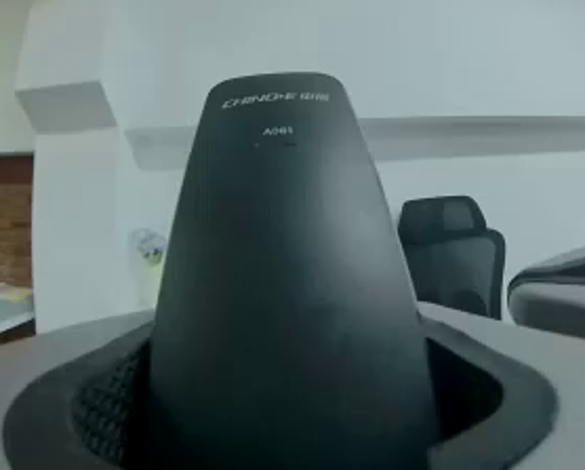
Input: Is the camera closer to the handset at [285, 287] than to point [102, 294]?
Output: Yes
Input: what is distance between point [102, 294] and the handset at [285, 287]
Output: Around 127.0 centimeters
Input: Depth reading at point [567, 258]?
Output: Around 14.3 centimeters
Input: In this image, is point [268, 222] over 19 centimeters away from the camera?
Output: No
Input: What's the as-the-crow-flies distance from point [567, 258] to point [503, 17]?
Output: Around 169.6 centimeters
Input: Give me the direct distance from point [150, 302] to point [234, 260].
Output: Around 129.3 centimeters
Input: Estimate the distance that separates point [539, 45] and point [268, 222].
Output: Around 188.2 centimeters
